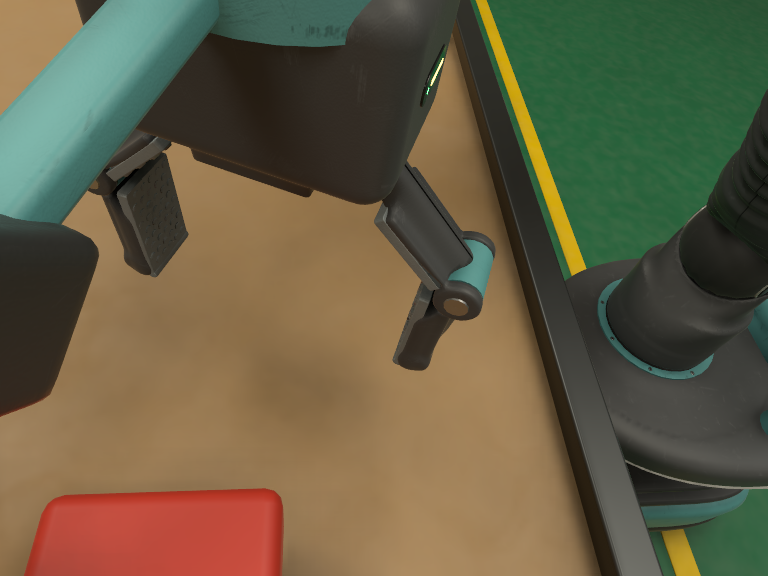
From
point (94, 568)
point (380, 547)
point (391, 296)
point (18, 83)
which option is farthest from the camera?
point (18, 83)

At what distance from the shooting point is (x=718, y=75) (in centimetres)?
214.7

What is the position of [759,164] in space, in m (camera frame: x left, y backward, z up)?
(-0.321, -0.450, 0.105)

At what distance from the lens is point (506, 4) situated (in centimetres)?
224.2

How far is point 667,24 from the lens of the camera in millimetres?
2359

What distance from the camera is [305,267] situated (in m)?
0.292

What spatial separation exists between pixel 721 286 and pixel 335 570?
23.30 inches

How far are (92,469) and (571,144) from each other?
5.770 feet

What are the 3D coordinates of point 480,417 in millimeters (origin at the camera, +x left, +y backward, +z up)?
(-47, -254, -62)

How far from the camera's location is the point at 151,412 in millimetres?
233

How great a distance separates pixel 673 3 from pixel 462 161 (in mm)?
2813

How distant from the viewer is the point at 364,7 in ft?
0.286

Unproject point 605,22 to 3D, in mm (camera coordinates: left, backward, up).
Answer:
(-957, -2280, 1148)

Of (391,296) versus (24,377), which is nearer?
(24,377)

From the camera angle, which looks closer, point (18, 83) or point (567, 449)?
point (567, 449)

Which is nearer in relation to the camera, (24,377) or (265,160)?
(24,377)

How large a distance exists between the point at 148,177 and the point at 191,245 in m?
0.115

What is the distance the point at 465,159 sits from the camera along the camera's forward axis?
14.44 inches

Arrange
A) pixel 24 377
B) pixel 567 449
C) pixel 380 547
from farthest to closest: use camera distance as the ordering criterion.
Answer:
1. pixel 567 449
2. pixel 380 547
3. pixel 24 377

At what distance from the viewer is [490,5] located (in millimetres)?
2215

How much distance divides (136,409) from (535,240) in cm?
22.7

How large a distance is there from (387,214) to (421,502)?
141 mm

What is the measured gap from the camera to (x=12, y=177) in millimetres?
63
